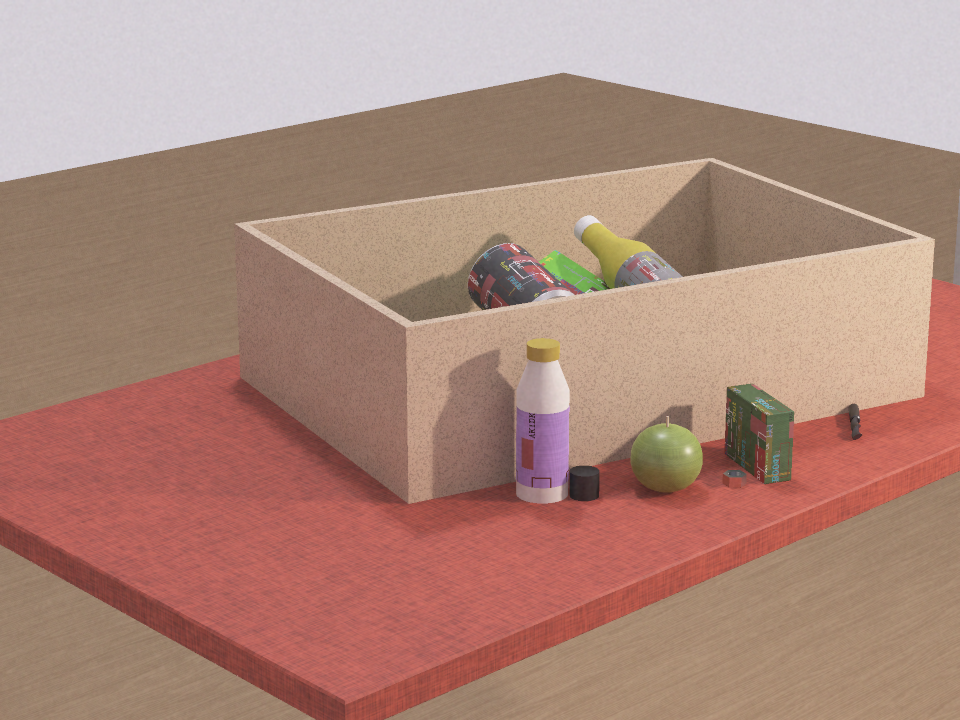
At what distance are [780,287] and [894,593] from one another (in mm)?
2021

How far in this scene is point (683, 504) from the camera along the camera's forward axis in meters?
2.00

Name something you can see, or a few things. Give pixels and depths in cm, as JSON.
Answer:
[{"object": "nut", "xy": [734, 478], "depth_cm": 203.6}, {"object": "bottle", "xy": [542, 426], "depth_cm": 198.0}]

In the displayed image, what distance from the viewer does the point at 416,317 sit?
2.41 meters

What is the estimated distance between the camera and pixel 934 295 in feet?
8.56

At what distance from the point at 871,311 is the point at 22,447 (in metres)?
0.86

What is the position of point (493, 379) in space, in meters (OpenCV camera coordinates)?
(0.012, 0.018, 2.010)

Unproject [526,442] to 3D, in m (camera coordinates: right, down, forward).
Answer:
(0.042, 0.075, 1.991)

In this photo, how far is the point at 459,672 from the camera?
5.643 ft

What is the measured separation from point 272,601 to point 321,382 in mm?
379

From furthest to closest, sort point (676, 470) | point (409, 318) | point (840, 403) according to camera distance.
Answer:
point (409, 318)
point (840, 403)
point (676, 470)

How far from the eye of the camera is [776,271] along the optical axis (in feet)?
7.00

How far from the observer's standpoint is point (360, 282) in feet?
7.75

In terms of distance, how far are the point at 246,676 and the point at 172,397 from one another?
0.60 meters

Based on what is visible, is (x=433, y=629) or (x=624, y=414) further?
(x=624, y=414)

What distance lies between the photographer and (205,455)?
2.12 meters

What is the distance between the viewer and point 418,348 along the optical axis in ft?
6.44

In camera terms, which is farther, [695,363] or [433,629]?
[695,363]
